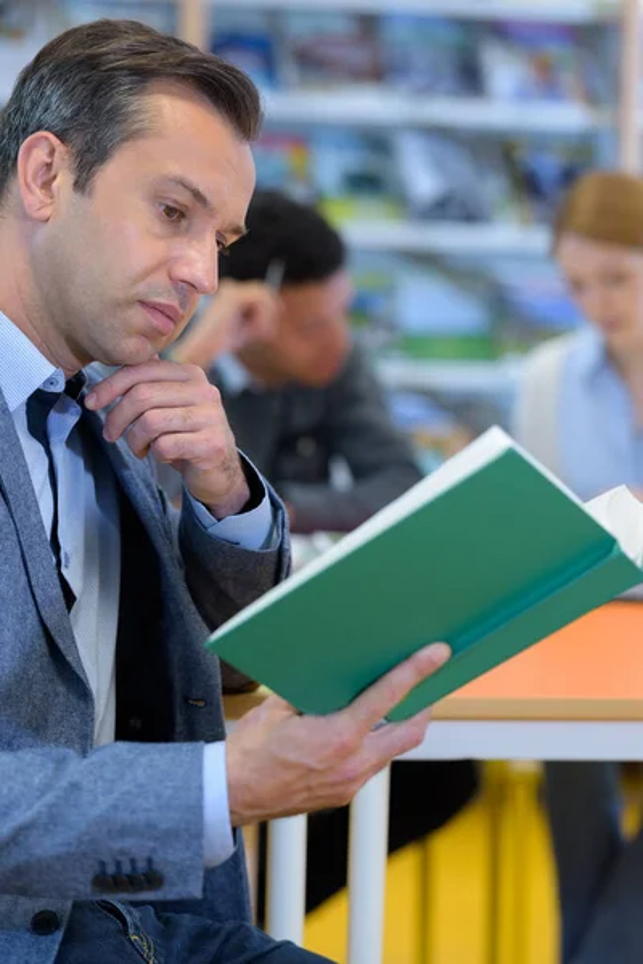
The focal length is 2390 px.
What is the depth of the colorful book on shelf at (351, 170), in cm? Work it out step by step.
Edges: (339, 127), (339, 225)
Actual size ≈ 29.5 cm
Size in the image = 225 - 127 = 98 px
Depth = focal length * actual size / size in the image = 2390 * 29.5 / 98 = 719.4 cm
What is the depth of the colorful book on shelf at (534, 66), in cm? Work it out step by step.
Edges: (478, 61), (589, 62)
Actual size ≈ 33.6 cm
Size in the image = sqrt((589 - 478)^2 + (62 - 61)^2) = 111 px
Depth = focal length * actual size / size in the image = 2390 * 33.6 / 111 = 723.5 cm
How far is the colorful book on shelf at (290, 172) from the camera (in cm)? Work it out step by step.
Edges: (296, 133), (296, 199)
Actual size ≈ 19.6 cm
Size in the image = 199 - 133 = 66 px
Depth = focal length * actual size / size in the image = 2390 * 19.6 / 66 = 709.8 cm
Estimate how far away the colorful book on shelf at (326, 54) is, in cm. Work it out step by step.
Edges: (281, 49), (379, 49)
Actual size ≈ 29.2 cm
Size in the image = 379 - 281 = 98 px
Depth = focal length * actual size / size in the image = 2390 * 29.2 / 98 = 712.1 cm
